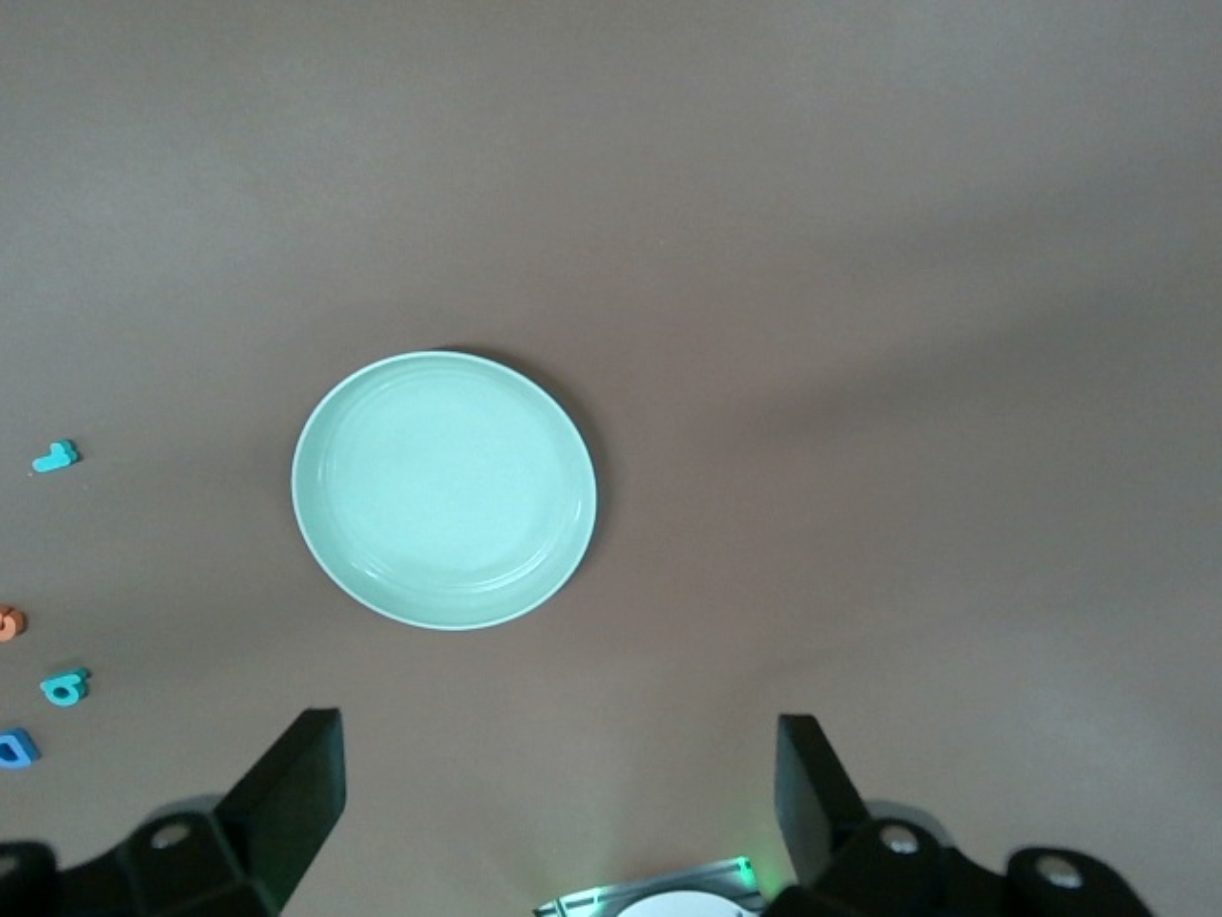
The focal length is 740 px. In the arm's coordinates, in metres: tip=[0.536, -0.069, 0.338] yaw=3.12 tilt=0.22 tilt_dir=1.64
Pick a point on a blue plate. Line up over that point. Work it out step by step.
Blue plate: pixel (443, 476)
Going straight down, the gripper lands at: (583, 383)
Error right in the image ≈ -0.096 m
Error up in the image ≈ -0.062 m
Image right, in the arm's axes = (cos(yaw), sin(yaw)) = (cos(3.12), sin(3.12)) = (-1.000, 0.022)
Image up, in the arm's axes = (-sin(yaw), cos(yaw)) = (-0.022, -1.000)
Move = error right · image right + error up · image up = -0.096 · (-1.000, 0.022) + (-0.062) · (-0.022, -1.000) = (0.097, 0.060) m
Goal = tip + move = (0.536, -0.069) + (0.097, 0.060) = (0.633, -0.009) m
Distance to move = √(0.097² + 0.060²) = 0.114 m
Lined up to begin with (within 0.02 m)? 0.114 ≥ 0.02, so no
